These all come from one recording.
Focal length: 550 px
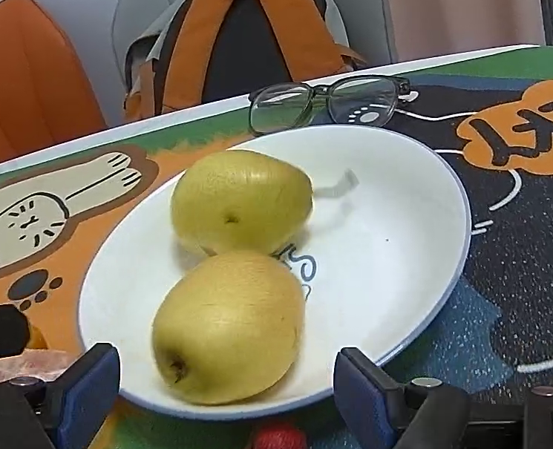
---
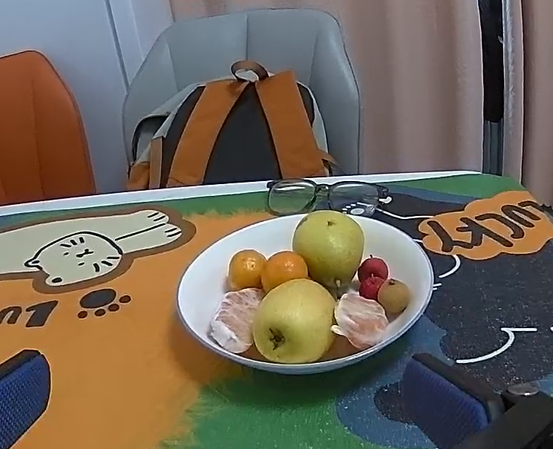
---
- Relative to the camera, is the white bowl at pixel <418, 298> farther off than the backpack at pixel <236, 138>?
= No.
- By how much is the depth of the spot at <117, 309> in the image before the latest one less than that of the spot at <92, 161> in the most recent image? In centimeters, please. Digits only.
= 102.9
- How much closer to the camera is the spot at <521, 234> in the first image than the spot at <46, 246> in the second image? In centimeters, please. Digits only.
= 35.0
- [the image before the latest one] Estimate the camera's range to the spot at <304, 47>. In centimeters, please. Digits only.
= 68.9
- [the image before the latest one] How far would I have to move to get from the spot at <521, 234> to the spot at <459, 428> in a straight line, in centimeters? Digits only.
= 22.1
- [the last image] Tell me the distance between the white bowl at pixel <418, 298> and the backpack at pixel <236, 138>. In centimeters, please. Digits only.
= 57.3
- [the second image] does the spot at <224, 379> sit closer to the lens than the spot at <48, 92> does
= Yes.
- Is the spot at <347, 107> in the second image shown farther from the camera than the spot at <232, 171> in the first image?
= Yes.
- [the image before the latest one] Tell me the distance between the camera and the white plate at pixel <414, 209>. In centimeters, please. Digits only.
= 28.4
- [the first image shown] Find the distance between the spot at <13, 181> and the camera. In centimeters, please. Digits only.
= 55.8
